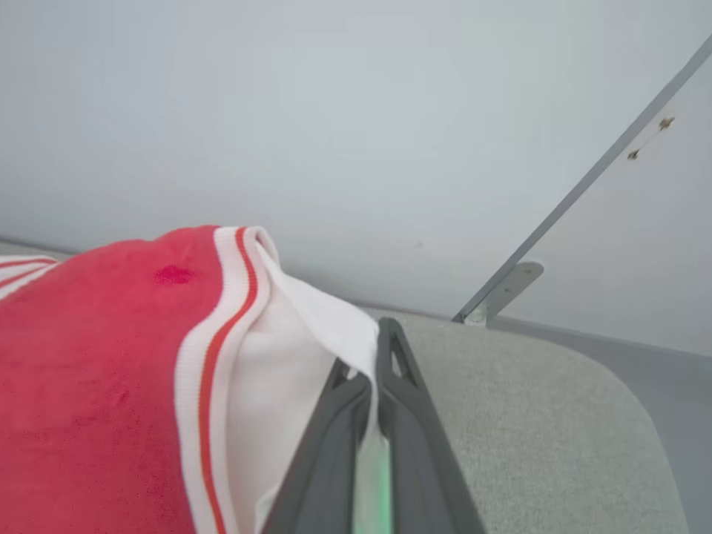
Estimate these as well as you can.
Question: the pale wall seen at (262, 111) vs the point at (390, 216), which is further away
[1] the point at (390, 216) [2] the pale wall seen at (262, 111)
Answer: 1

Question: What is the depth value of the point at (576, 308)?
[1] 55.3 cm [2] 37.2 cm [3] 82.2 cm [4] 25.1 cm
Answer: 1

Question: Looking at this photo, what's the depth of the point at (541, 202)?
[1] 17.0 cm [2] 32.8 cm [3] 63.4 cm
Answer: 2

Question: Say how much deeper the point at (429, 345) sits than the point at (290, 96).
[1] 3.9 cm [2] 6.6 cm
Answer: 1

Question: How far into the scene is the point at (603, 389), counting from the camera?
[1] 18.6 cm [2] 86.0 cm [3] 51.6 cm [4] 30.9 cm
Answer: 4

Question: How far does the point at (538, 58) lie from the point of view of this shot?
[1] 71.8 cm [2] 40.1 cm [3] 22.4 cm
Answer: 3

